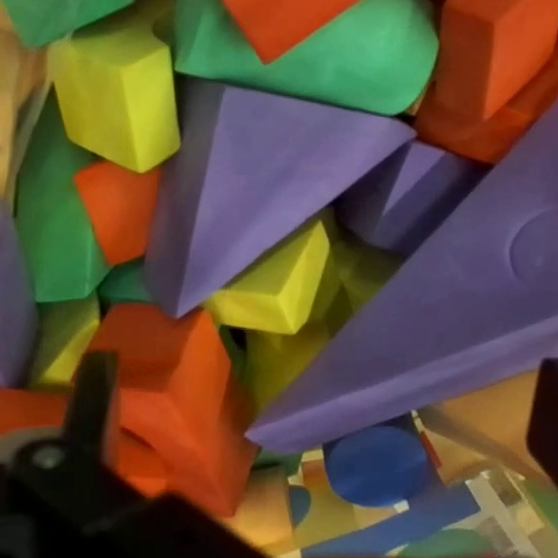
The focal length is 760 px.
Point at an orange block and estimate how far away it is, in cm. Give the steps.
Pixel: (119, 192)
Endpoints: (85, 209), (152, 219)
Size in pixels = √((152 - 85)² + (219 - 209)²) = 68 px
True size ≈ 2.3 cm
Distance = focal length × true size / size in pixels = 760 × 2.3 / 68 = 25.7 cm
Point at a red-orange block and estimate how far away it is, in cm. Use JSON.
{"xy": [183, 408], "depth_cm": 23.9}
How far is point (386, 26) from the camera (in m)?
0.22
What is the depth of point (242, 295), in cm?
24.6
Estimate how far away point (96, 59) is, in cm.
22.4
